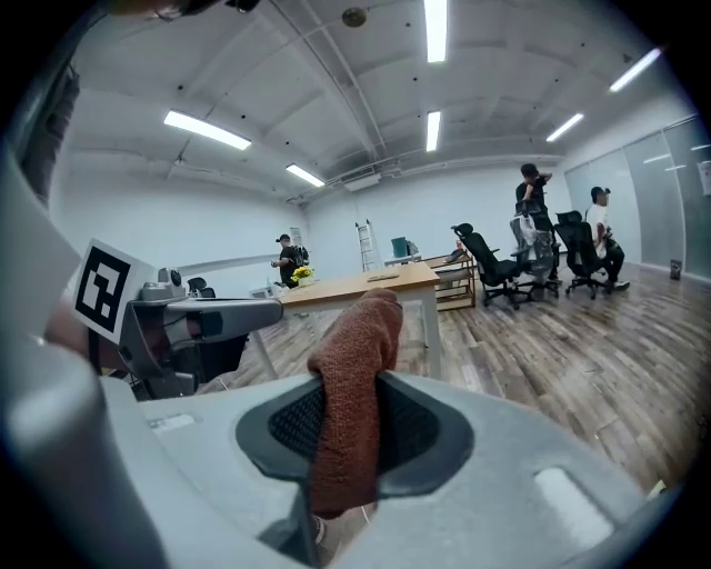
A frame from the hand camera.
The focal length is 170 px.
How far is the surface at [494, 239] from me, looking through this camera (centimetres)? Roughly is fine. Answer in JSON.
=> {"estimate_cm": 361}
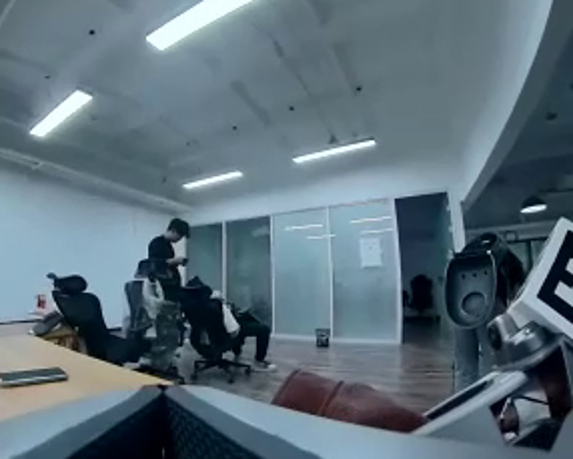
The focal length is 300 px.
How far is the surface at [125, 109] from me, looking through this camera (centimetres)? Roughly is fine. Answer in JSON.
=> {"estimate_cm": 411}
